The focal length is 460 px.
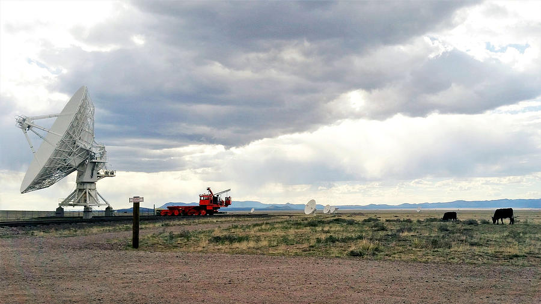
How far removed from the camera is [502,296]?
11219 mm

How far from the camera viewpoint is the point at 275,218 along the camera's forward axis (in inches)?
2608

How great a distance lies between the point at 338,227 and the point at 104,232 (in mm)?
17964

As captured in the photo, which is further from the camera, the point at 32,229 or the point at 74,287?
the point at 32,229

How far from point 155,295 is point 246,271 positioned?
4.07m

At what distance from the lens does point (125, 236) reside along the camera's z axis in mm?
28781

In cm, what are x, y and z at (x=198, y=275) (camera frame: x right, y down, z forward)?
(-214, 368, 1366)

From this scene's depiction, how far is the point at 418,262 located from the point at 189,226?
27.5m

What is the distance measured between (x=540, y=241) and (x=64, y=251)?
23.3 metres

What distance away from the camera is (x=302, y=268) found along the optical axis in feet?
49.5

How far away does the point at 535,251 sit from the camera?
1978 centimetres

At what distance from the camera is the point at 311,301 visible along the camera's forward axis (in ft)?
34.5

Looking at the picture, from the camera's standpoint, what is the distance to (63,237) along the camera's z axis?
29031 mm

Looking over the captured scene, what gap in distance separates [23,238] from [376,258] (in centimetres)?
2118

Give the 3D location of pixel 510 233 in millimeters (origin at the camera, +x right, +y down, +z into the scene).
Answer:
(14998, 5087, 28625)

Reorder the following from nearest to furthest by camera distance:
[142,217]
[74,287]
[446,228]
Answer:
1. [74,287]
2. [446,228]
3. [142,217]

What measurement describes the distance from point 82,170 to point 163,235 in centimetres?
3988

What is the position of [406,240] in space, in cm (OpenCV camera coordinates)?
(728, 476, 2462)

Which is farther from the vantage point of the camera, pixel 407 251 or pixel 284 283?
pixel 407 251

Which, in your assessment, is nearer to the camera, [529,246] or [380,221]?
[529,246]

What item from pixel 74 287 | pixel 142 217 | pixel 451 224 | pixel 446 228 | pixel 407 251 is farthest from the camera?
pixel 142 217

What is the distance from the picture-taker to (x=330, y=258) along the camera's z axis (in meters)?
17.7

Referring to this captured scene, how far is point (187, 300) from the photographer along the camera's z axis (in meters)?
10.4
